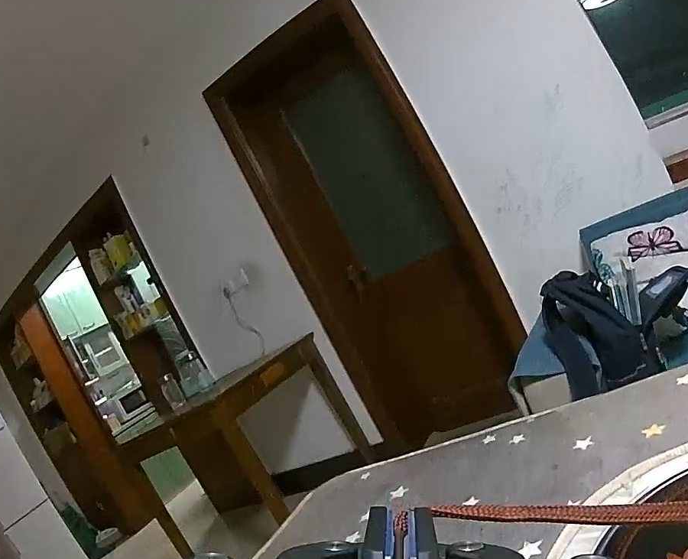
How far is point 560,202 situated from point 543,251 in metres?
0.21

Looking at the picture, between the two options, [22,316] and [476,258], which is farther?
[22,316]

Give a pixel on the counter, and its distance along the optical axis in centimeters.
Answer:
(625, 404), 56.7 centimeters

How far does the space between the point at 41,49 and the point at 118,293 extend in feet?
5.29

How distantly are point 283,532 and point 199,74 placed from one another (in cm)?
241.1

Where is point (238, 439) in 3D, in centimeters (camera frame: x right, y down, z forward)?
(-40.5, 58.7, 204.7)

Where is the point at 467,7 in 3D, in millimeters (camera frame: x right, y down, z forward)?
(444, -1077, 1992)

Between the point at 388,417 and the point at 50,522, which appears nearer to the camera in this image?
the point at 388,417

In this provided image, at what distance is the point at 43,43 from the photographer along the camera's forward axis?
92.84 inches

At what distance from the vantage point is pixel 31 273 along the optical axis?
3614mm

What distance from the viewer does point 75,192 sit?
10.486 feet

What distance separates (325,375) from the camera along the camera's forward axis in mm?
2663

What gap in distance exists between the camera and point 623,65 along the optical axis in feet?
7.61

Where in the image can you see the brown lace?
(663, 512)

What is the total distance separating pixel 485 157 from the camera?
6.942 feet

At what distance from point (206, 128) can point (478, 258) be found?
1.44 meters

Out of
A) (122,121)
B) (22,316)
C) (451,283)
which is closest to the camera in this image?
(451,283)

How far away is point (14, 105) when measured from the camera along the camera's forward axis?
266.0 centimetres

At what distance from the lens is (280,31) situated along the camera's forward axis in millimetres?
2357
